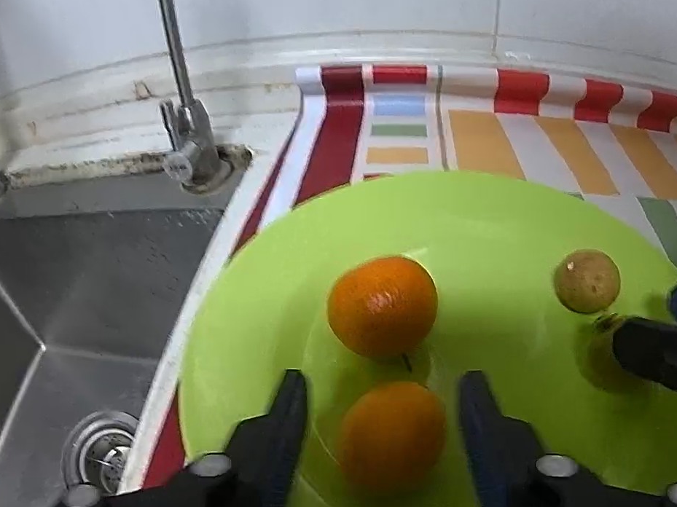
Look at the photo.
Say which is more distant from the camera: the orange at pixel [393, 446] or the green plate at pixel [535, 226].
the green plate
